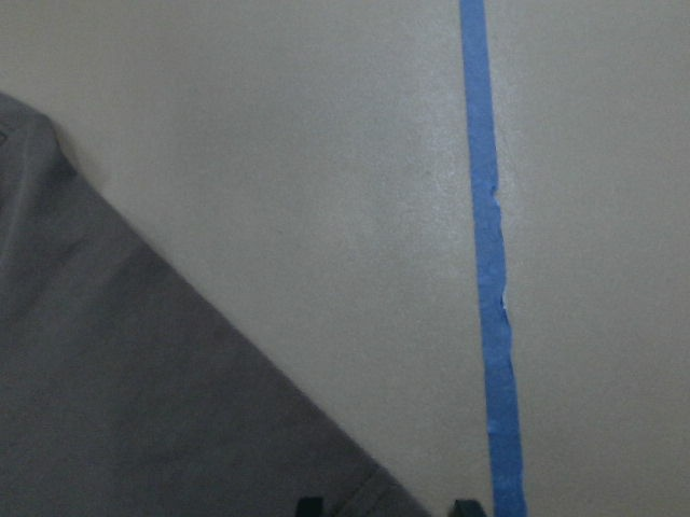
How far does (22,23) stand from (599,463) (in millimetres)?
288

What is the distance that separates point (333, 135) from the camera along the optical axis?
194 millimetres

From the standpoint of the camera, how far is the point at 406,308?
0.564 ft

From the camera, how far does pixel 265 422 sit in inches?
6.44

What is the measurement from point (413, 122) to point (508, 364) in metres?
0.097

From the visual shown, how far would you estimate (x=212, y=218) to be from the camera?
187 mm

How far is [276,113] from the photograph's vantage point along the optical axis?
7.82 inches

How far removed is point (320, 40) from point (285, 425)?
6.02 inches

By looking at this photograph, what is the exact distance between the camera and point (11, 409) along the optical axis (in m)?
0.171

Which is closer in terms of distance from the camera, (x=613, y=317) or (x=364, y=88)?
(x=613, y=317)

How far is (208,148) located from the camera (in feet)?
0.643

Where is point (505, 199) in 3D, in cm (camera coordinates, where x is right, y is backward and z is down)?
(5.8, -18.1, -2.1)

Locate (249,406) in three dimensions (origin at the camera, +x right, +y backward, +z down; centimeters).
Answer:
(-3.2, -16.5, 5.0)

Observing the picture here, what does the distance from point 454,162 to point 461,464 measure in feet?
0.346

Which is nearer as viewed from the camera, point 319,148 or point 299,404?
point 299,404

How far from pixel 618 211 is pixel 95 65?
0.711 feet

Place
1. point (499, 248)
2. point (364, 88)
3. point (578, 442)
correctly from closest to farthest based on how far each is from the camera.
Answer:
point (578, 442) < point (499, 248) < point (364, 88)

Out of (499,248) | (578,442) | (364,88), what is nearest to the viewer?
(578,442)

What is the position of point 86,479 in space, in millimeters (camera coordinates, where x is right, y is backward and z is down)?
(-85, -162, 73)

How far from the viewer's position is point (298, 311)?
17.4cm

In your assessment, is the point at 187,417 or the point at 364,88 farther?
the point at 364,88

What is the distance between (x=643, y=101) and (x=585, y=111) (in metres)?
0.022

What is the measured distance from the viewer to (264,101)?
201 mm
